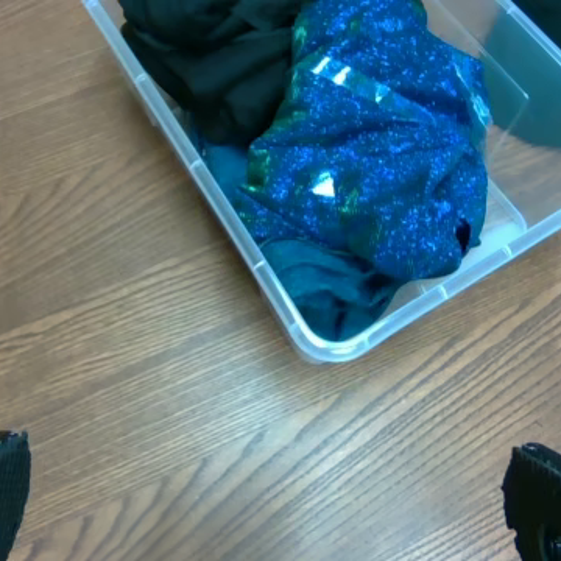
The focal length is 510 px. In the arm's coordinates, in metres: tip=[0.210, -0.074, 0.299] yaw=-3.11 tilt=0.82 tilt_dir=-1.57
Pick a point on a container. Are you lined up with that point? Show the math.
Container: at (552, 181)
Going straight down, the gripper lands at: (256, 470)
Offset right in the picture ≈ 0.234 m
Offset up in the picture ≈ 0.218 m
Picture right, in the arm's axes = (cos(yaw), sin(yaw)) = (cos(-3.11), sin(-3.11)) = (-1.000, -0.032)
Picture up, in the arm's axes = (-sin(yaw), cos(yaw)) = (0.032, -1.000)
Move = offset right × picture right + offset up × picture up = 0.234 × (-1.000, -0.032) + 0.218 × (0.032, -1.000) = (-0.227, -0.225) m
Goal = tip + move = (0.210, -0.074) + (-0.227, -0.225) = (-0.017, -0.299) m
Distance to move = √((-0.227)² + (-0.225)²) = 0.320 m
Lined up (within 0.02 m)? 0.320 ≥ 0.02, so no
